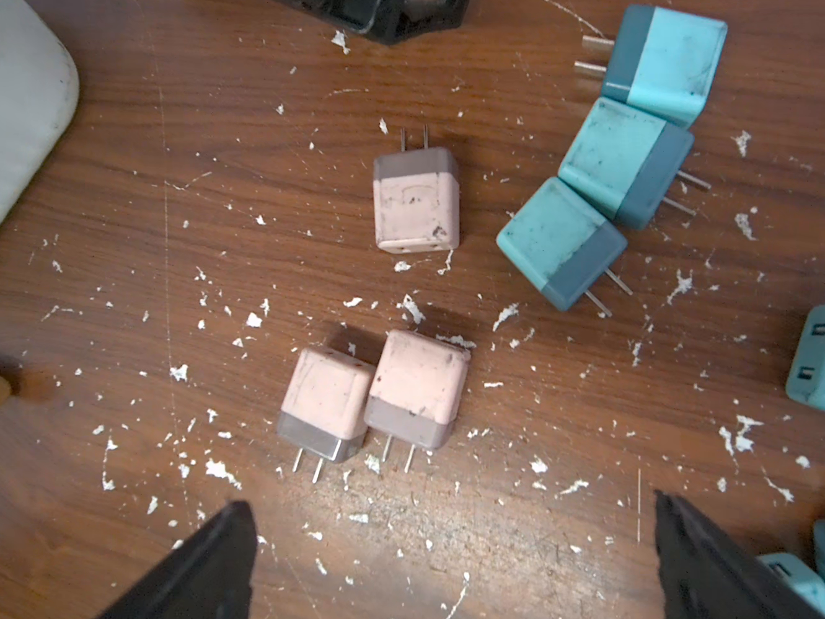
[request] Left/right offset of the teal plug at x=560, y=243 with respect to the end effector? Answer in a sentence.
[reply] Measured sideways from the fingers, the position of the teal plug at x=560, y=243 is 0.055 metres to the right.
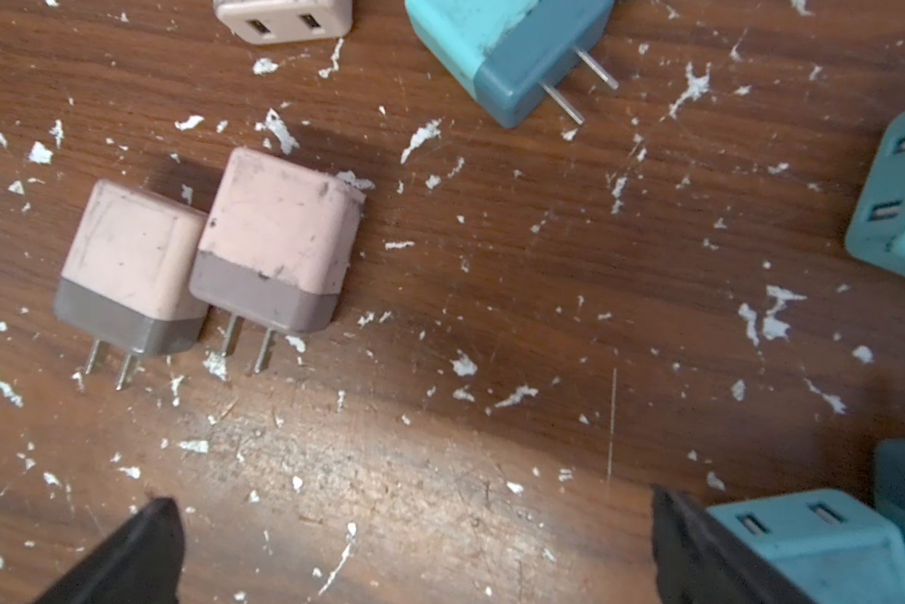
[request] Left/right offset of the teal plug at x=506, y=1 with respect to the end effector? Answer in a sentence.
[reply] Measured sideways from the fingers, the position of the teal plug at x=506, y=1 is 0.029 metres to the right.
